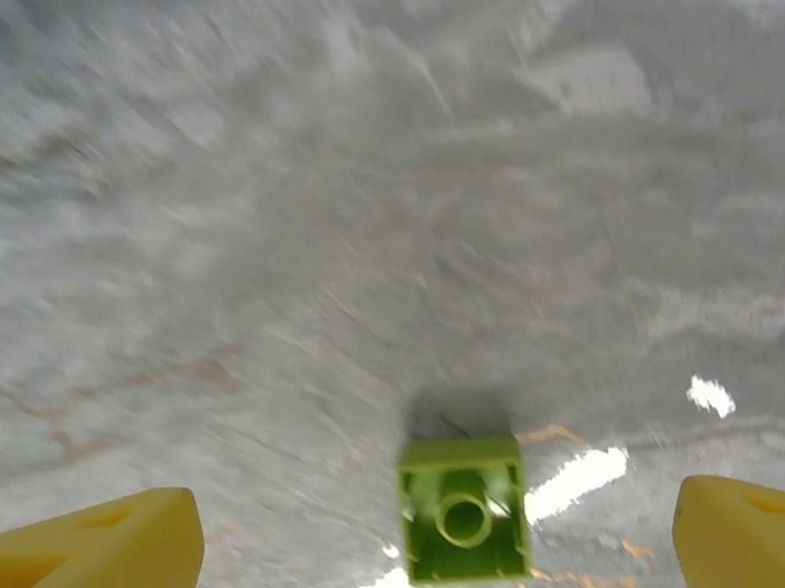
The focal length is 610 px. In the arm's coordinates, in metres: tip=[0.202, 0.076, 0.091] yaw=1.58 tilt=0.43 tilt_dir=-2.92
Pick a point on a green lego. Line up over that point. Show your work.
Green lego: at (461, 486)
Going straight down, the gripper lands at: (461, 399)
Gap right in the image ≈ 0.001 m
Gap up in the image ≈ -0.019 m
Image right, in the arm's axes = (cos(yaw), sin(yaw)) = (cos(1.58), sin(1.58)) = (-0.009, 1.000)
Image up, in the arm's axes = (-sin(yaw), cos(yaw)) = (-1.000, -0.009)
Move = gap right · image right + gap up · image up = 0.001 · (-0.009, 1.000) + (-0.019) · (-1.000, -0.009) = (0.019, 0.001) m
Goal = tip + move = (0.202, 0.076) + (0.019, 0.001) = (0.221, 0.077) m
Length of the move = √(0.019² + 0.001²) = 0.019 m
Lined up to begin with (within 0.02 m)? 0.019 < 0.02, so yes
